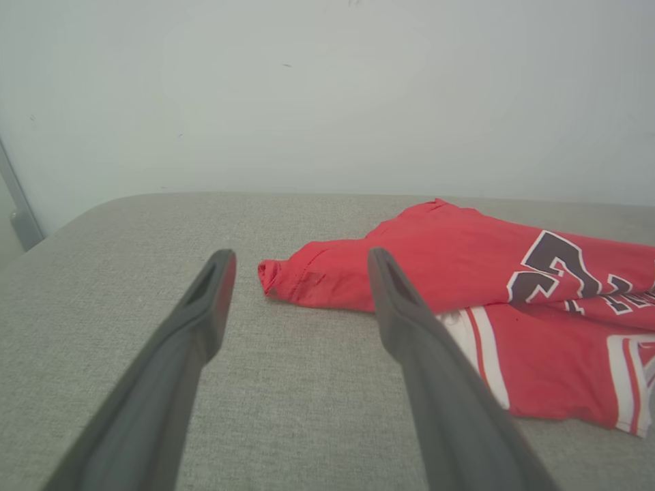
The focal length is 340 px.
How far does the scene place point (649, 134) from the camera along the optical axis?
0.59m

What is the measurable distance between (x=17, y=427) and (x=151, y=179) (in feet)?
1.90

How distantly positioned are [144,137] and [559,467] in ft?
2.44

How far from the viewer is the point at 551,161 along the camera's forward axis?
24.57 inches

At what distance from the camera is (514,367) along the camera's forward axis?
0.22 m

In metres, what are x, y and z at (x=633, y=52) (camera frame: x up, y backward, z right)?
(0.314, -0.522, 0.497)

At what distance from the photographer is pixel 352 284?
0.26 metres

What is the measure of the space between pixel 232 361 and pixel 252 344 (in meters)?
0.02

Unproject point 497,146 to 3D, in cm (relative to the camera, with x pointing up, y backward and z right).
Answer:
(18.2, -61.3, 30.9)

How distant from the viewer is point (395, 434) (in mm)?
199

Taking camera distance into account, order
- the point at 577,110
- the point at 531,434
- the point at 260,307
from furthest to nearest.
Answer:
1. the point at 577,110
2. the point at 260,307
3. the point at 531,434

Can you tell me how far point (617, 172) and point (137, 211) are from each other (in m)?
0.83

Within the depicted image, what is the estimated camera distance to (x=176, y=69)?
0.56 meters

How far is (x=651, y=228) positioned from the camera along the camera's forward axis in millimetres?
405

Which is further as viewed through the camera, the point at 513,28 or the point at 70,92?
the point at 70,92

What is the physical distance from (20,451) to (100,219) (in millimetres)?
313

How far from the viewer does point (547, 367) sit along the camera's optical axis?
0.21 m

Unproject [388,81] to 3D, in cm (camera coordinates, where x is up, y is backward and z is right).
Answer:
(28.0, -56.2, 10.4)

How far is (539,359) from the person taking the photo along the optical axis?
0.22 m

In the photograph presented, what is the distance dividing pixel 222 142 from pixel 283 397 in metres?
0.54

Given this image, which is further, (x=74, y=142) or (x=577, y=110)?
(x=74, y=142)

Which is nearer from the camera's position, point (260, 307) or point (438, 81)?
point (260, 307)

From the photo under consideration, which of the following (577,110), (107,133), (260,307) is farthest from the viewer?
(107,133)
